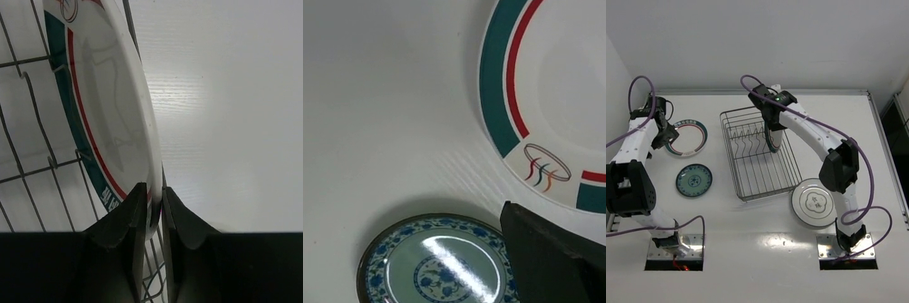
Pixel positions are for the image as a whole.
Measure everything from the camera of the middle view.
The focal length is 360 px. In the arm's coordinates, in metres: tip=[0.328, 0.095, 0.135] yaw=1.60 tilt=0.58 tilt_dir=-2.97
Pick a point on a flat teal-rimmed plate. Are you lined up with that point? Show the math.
Flat teal-rimmed plate: pixel (597, 84)
Spot straight below the gripper: (415, 139)
Error right in the image ≈ 0.125 m
Error up in the image ≈ 0.043 m
Image right, in the arm's axes = (cos(yaw), sin(yaw)) = (cos(1.60), sin(1.60)) = (-0.029, 1.000)
Image up, in the arm's axes = (-sin(yaw), cos(yaw)) = (-1.000, -0.029)
Move = error right · image right + error up · image up = 0.125 · (-0.029, 1.000) + 0.043 · (-1.000, -0.029) = (-0.047, 0.124) m
Target = tip + move = (0.328, 0.095) + (-0.047, 0.124) = (0.281, 0.219) m
Length of the move = √((-0.047)² + 0.124²) = 0.133 m
Lined up (within 0.02 m)? 0.133 ≥ 0.02, so no
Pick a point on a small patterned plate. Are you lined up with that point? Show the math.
Small patterned plate: pixel (440, 286)
Spot straight below the gripper: (415, 139)
Error right in the image ≈ 0.022 m
Error up in the image ≈ -0.134 m
Image right, in the arm's axes = (cos(yaw), sin(yaw)) = (cos(1.60), sin(1.60)) = (-0.029, 1.000)
Image up, in the arm's axes = (-sin(yaw), cos(yaw)) = (-1.000, -0.029)
Move = error right · image right + error up · image up = 0.022 · (-0.029, 1.000) + (-0.134) · (-1.000, -0.029) = (0.133, 0.026) m
Target = tip + move = (0.328, 0.095) + (0.133, 0.026) = (0.461, 0.121) m
Length of the move = √(0.133² + 0.026²) = 0.136 m
Lined up (within 0.02 m)? 0.136 ≥ 0.02, so no
